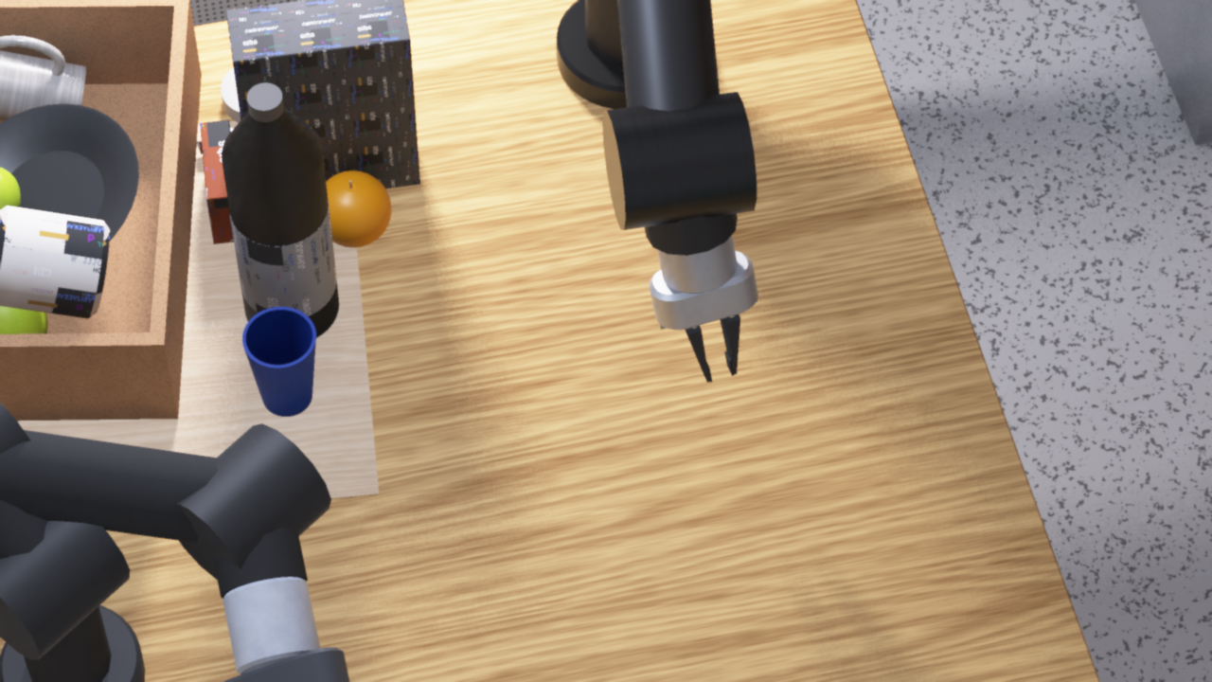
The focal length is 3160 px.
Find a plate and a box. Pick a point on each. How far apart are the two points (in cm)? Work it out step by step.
Plate: at (71, 162), depth ≈ 293.6 cm
Box: at (215, 179), depth ≈ 292.6 cm
Offset across the image ≈ 13.6 cm
Depth offset = 293.6 − 292.6 = 1.0 cm
Distance = √(offset across the image² + depth offset²) = √(13.6² + 1.0²) = 13.6 cm
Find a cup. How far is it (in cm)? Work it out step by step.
Location: (282, 358)
Edge pixels: (279, 307), (279, 415)
Size in the image = 415 − 307 = 108 px
Real size ≈ 10.1 cm
Depth = focal length × real size ÷ size in the image = 3160 × 10.1 ÷ 108 = 295.5 cm
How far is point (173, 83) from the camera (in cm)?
292.7
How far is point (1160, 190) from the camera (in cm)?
385.4
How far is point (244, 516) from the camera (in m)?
2.526
